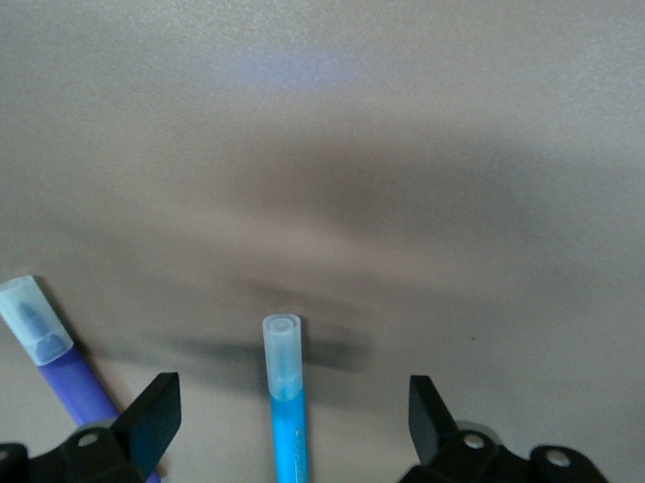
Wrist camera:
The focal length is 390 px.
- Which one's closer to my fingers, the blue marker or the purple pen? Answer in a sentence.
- I'd say the blue marker.
